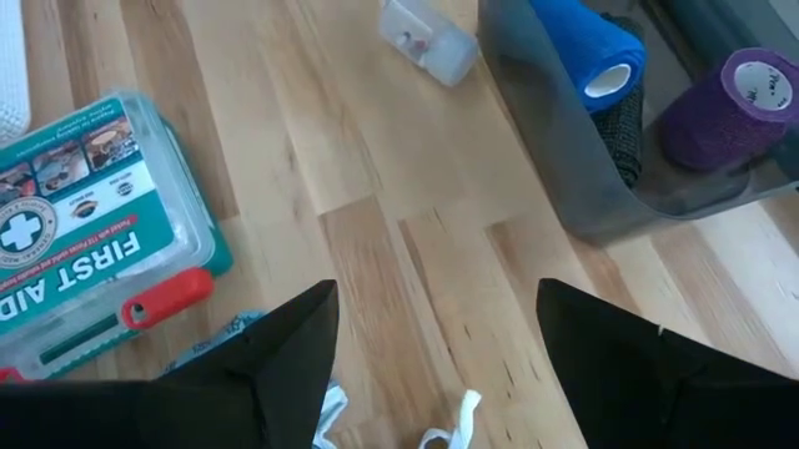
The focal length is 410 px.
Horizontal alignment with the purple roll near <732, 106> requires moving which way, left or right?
Right.

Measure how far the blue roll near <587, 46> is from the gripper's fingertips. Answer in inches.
6.0 inches.

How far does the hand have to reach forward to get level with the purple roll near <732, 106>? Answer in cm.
11.4 centimetres.

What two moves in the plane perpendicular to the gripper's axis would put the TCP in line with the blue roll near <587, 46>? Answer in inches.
Right by 2.9 inches, up by 2.7 inches.

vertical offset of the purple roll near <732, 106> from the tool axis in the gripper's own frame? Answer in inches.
Up by 1.6 inches.

